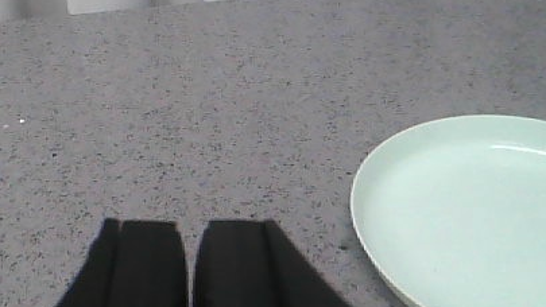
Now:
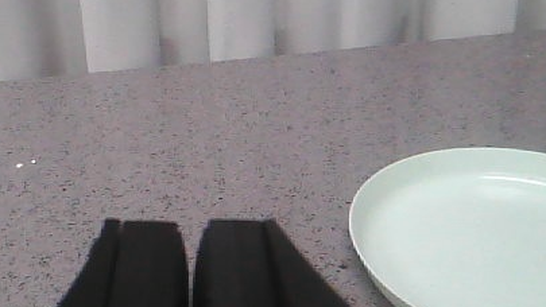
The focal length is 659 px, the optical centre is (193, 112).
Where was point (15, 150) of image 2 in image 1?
[1, 107]
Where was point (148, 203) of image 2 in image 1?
[142, 172]
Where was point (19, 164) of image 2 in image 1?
[6, 125]
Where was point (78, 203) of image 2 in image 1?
[69, 172]
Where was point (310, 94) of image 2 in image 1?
[310, 43]
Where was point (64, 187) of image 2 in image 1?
[53, 153]
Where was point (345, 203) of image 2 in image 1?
[346, 174]
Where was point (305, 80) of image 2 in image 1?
[305, 25]
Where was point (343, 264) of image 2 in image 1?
[343, 245]
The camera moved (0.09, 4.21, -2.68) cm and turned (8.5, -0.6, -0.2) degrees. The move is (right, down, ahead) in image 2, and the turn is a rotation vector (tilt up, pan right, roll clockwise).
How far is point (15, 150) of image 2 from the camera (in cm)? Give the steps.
Same point in image 1: (1, 107)
Lens distortion: small
Corrected for the turn = (1, 107) rotated by (-8.5, 0.6, 0.2) degrees = (6, 205)
Shift in y = 205 − 150 = 55 px
Pixels from centre = 205 − 112 = 93 px
Depth = (focal length × move down − pixels from centre × move ahead) ÷ shift = (659 × 4.21 − 93 × (-2.68)) ÷ 55 = (2774.39 − (-249.24)) ÷ 55 = 3023.63 ÷ 55 = 55.0 cm
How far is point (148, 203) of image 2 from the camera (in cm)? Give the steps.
Same point in image 1: (142, 172)
Lens distortion: small
Corrected for the turn = (142, 172) rotated by (-8.5, 0.6, 0.2) degrees = (147, 272)
Shift in y = 272 − 203 = 69 px
Pixels from centre = 272 − 112 = 160 px
Depth = (focal length × move down − pixels from centre × move ahead) ÷ shift = (659 × 4.21 − 160 × (-2.68)) ÷ 69 = (2774.39 − (-428.8)) ÷ 69 = 3203.19 ÷ 69 = 46.4 cm
